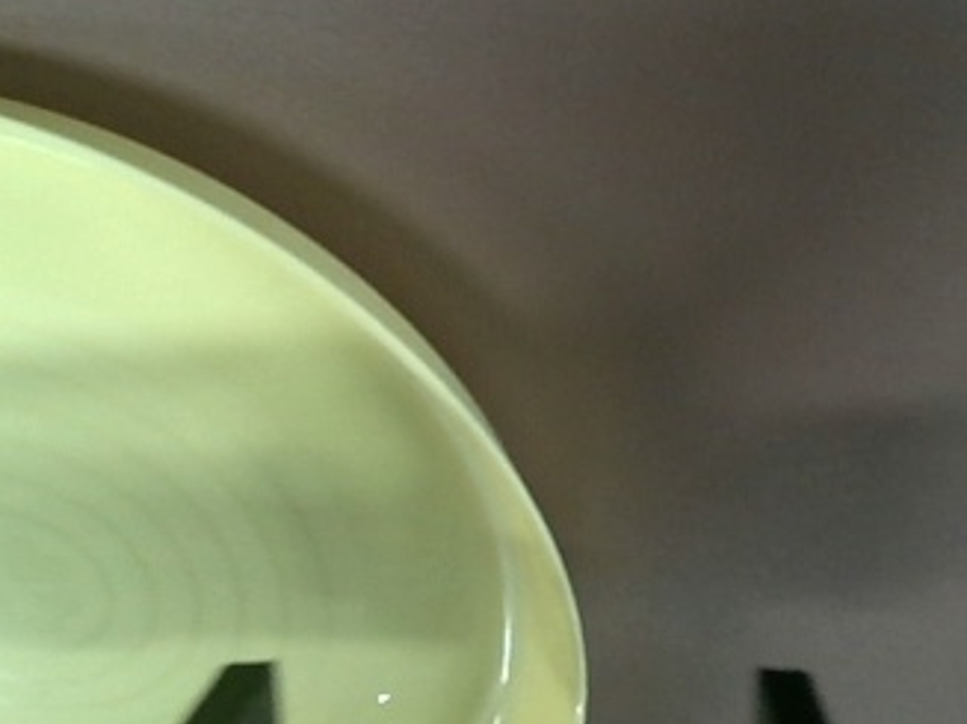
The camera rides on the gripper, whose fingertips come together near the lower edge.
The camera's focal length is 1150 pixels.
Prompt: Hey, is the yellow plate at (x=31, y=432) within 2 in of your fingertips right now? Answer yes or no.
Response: no

